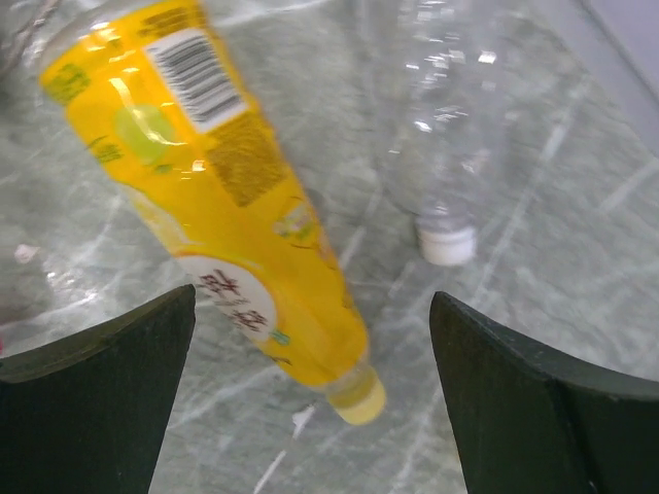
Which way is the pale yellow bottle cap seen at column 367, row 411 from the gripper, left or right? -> right
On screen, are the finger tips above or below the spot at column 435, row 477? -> above
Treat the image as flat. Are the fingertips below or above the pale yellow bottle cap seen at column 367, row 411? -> above
